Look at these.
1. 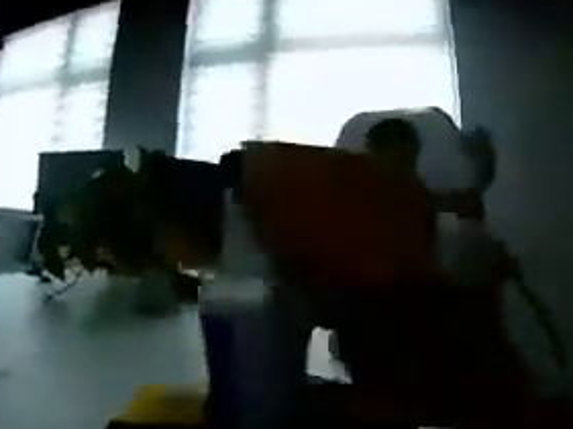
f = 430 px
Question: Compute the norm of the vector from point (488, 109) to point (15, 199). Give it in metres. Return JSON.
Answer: {"estimate_m": 3.69}

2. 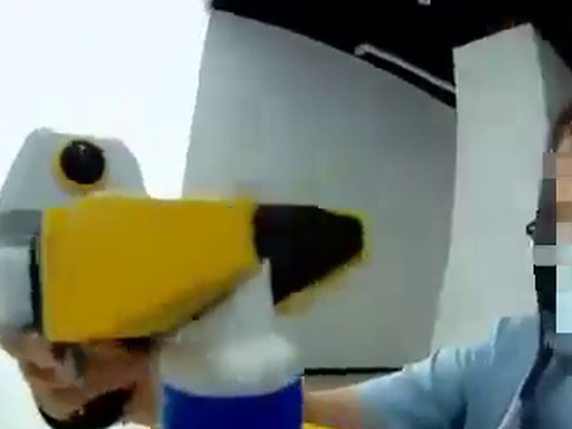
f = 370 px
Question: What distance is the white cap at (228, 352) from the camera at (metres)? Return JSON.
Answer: {"estimate_m": 0.06}

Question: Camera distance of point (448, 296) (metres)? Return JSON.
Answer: {"estimate_m": 2.38}

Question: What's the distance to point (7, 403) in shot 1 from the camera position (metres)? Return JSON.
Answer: {"estimate_m": 0.35}

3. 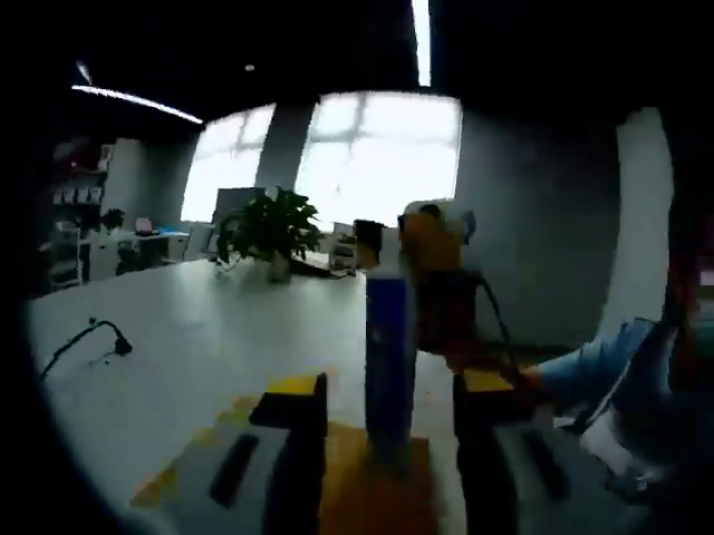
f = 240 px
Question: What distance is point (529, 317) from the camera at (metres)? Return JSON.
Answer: {"estimate_m": 2.21}

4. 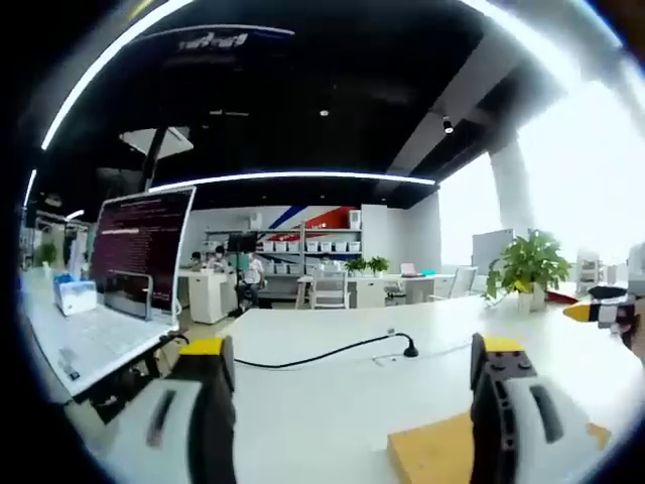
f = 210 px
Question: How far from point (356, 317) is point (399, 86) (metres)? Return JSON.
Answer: {"estimate_m": 2.64}

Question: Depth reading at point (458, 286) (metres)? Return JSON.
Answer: {"estimate_m": 2.06}

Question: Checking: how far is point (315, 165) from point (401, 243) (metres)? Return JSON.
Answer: {"estimate_m": 3.03}

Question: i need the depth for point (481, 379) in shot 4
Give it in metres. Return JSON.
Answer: {"estimate_m": 0.07}

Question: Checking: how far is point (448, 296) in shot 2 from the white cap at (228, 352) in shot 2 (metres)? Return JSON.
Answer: {"estimate_m": 2.64}

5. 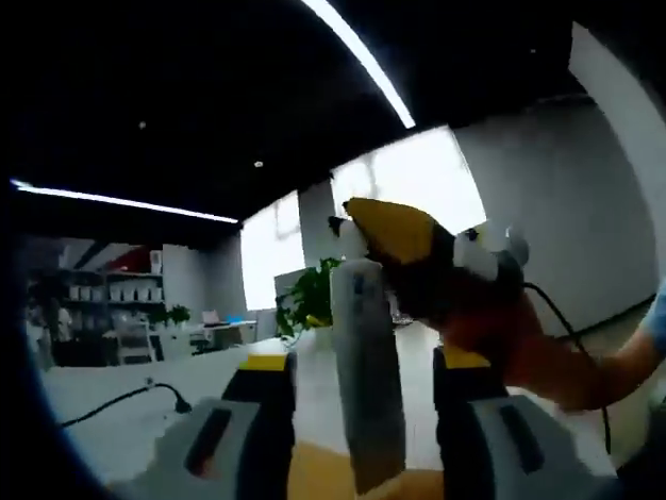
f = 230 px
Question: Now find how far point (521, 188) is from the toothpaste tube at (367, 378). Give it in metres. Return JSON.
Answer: {"estimate_m": 2.54}

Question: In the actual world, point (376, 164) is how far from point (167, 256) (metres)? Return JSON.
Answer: {"estimate_m": 4.87}

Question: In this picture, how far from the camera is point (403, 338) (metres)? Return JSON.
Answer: {"estimate_m": 0.73}

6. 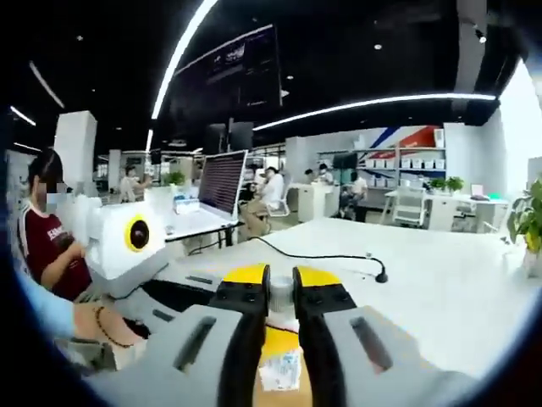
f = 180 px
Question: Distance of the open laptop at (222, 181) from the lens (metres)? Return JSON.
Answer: {"estimate_m": 0.67}

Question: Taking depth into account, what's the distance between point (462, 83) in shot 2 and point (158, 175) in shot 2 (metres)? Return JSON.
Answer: {"estimate_m": 2.31}

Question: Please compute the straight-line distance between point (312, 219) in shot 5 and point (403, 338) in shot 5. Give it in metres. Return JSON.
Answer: {"estimate_m": 2.68}

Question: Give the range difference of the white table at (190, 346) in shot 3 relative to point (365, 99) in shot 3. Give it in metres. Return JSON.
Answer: {"estimate_m": -1.91}

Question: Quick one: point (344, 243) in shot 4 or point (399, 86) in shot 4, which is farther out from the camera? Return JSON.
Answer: {"estimate": "point (344, 243) in shot 4"}

